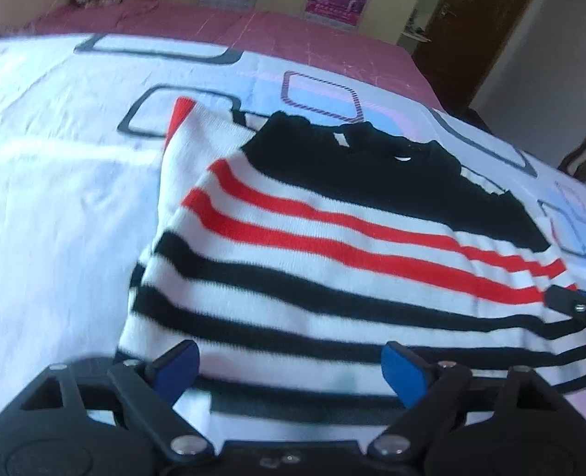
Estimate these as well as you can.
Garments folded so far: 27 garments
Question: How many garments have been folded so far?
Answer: 27 garments.

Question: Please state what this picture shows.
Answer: The picture shows a striped garment in black, white and red lying on a pale patterned surface, with a dark gripper visible at the bottom edge.

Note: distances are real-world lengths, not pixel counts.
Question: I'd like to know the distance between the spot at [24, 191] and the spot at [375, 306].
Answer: Approximately 253 mm.

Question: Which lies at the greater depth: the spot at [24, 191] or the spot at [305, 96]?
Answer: The spot at [305, 96].

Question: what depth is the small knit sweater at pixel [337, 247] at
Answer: Approximately 213 mm.

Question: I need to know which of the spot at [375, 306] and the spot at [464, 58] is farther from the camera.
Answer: The spot at [464, 58].

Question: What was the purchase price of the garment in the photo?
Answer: The purchase price of the garment cannot be determined from the photo.

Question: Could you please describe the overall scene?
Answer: A striped garment in black, white and red is spread out on a pale surface decorated with rounded rectangular outlines. Dark gripper parts with blue tips appear along the bottom of the view. A pinkish-red surface and a dark brown area are visible in the background.

